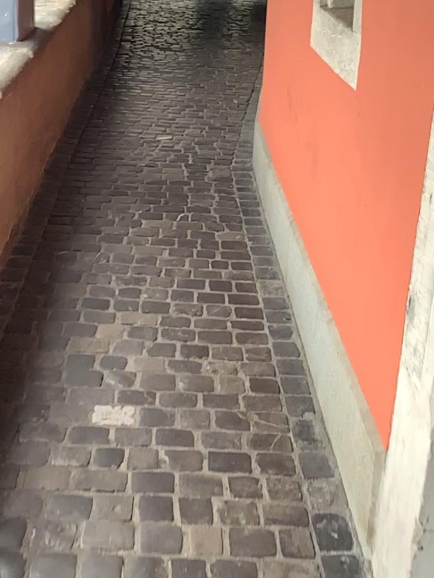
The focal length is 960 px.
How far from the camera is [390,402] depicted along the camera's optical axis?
6.90 ft

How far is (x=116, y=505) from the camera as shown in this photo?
2.16m

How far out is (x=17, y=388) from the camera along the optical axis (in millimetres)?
2595

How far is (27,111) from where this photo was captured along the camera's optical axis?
3748 millimetres

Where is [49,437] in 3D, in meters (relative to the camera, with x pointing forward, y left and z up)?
(2.39, 0.41, -0.37)

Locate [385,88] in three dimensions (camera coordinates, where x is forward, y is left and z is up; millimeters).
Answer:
(2074, -370, 439)

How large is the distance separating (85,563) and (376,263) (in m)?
0.90

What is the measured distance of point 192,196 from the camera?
4171 millimetres

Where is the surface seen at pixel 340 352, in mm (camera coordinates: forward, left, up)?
(2334, -299, -153)

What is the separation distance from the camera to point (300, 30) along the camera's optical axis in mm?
3446

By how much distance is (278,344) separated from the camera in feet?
9.50

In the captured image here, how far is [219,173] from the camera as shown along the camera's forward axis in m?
4.50

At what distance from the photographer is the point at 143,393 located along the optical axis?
261cm
